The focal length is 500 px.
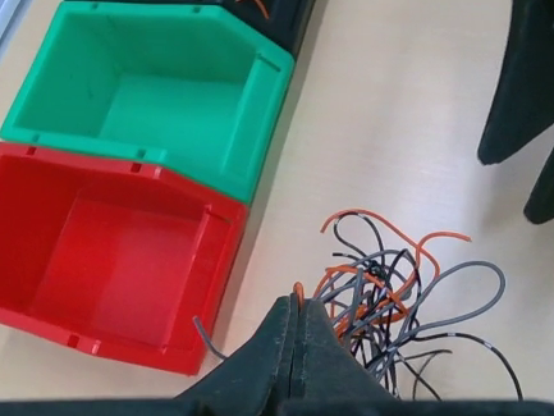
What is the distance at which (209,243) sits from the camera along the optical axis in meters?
0.34

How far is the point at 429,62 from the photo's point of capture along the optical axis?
380mm

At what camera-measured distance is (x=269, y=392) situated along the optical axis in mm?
78

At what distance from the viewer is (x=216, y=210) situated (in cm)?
33.9

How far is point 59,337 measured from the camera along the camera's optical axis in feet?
0.99

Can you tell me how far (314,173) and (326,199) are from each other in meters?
0.02

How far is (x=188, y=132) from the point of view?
16.70 inches

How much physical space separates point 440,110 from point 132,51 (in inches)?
9.95

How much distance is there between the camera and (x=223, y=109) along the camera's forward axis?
0.42m

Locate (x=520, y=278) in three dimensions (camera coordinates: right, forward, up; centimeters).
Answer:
(15.4, 30.1, -4.4)

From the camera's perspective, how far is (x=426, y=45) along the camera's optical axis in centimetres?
38.6

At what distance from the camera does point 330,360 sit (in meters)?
0.09

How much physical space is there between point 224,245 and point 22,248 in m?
0.17

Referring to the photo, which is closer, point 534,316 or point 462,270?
point 534,316

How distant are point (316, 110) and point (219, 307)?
16.7 cm

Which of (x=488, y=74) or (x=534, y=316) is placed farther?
(x=488, y=74)

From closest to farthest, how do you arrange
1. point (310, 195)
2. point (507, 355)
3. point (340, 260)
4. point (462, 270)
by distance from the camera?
point (507, 355) < point (462, 270) < point (340, 260) < point (310, 195)

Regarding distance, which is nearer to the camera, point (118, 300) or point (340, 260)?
point (340, 260)

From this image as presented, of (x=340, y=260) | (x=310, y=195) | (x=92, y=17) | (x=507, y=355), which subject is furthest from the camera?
(x=92, y=17)

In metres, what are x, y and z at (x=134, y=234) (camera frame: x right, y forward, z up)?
(-0.111, 0.404, -0.022)

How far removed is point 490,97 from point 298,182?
15.1cm

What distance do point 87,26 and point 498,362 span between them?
387mm

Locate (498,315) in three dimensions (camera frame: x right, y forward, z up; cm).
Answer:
(13.8, 29.7, -6.7)
